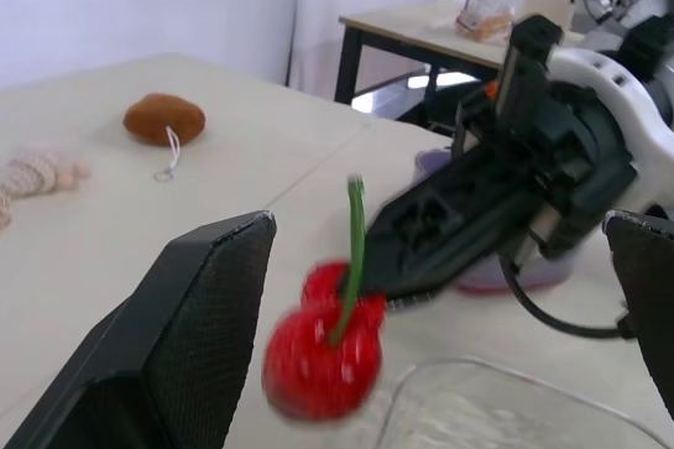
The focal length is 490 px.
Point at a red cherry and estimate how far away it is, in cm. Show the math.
Location: (317, 381)
Edges: (323, 303), (323, 419)
Apparent span = 419 - 303 = 116 px
Real span ≈ 2.7 cm
Distance from the camera = focal length × real span / apparent span = 490 × 2.7 / 116 = 11.4 cm
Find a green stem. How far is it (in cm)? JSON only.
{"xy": [353, 301], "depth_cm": 12.4}
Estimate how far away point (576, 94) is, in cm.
16.9
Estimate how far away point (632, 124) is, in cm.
16.1
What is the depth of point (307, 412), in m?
0.114
